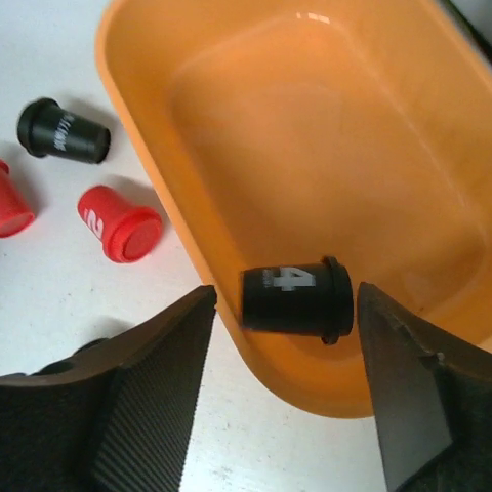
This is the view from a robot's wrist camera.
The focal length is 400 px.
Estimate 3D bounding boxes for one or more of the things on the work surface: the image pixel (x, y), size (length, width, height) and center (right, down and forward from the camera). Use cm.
- red cup: [127, 232]; [4.6, 3.3, 3.4]; [-7.2, -1.2, 23.7] cm

